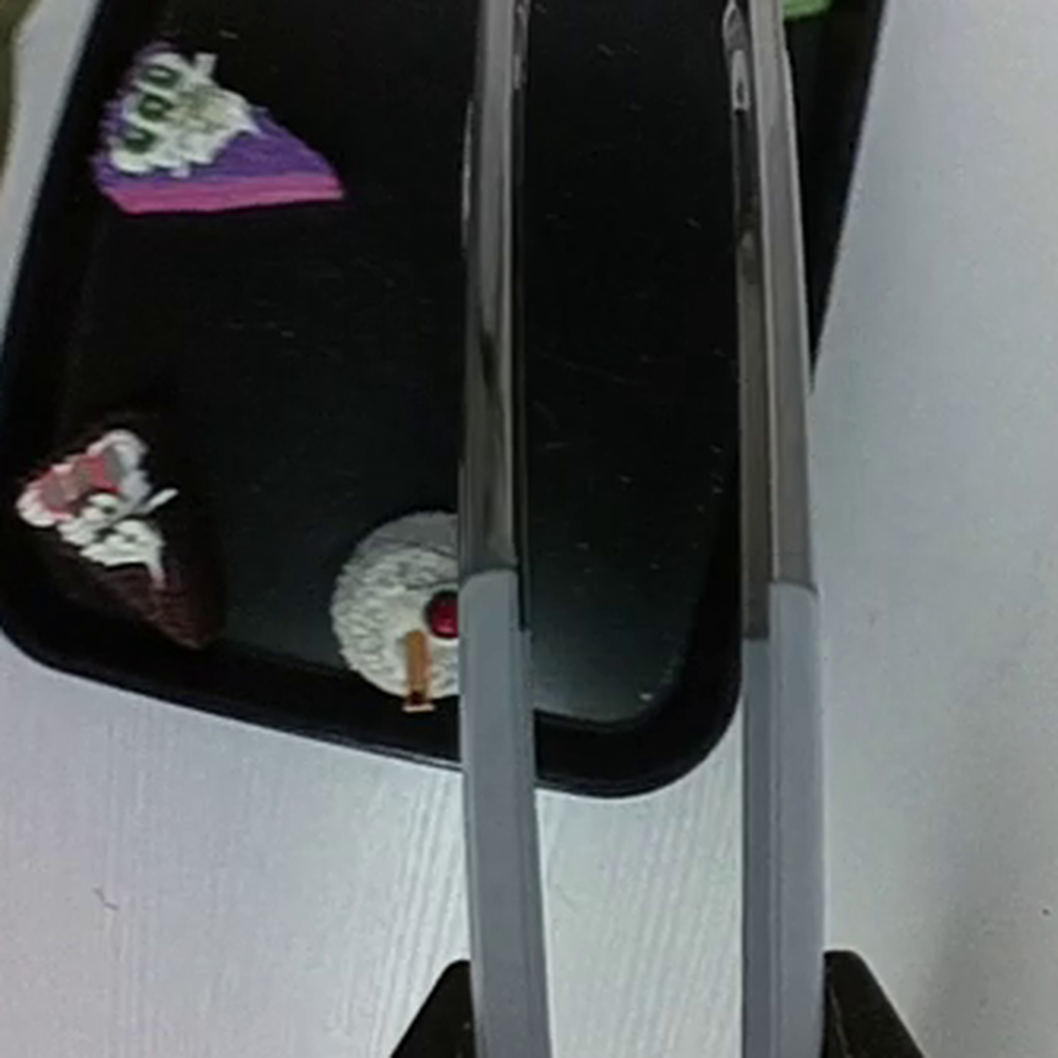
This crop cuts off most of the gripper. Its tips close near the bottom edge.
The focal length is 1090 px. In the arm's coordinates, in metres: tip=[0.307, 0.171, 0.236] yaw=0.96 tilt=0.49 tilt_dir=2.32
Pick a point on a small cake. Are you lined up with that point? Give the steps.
Small cake: pixel (121, 525)
Going straight down, the gripper lands at: (570, 638)
Gap right in the picture ≈ -0.126 m
Gap up in the picture ≈ 0.037 m
Picture right, in the arm's axes = (cos(yaw), sin(yaw)) = (cos(0.96), sin(0.96)) = (0.574, 0.819)
Picture up, in the arm's axes = (-sin(yaw), cos(yaw)) = (-0.819, 0.574)
Move = gap right × picture right + gap up × picture up = -0.126 × (0.574, 0.819) + 0.037 × (-0.819, 0.574) = (-0.103, -0.082) m
Goal = tip + move = (0.307, 0.171) + (-0.103, -0.082) = (0.204, 0.089) m
Length of the move = √((-0.103)² + (-0.082)²) = 0.132 m
Lined up (within 0.02 m)? 0.132 ≥ 0.02, so no
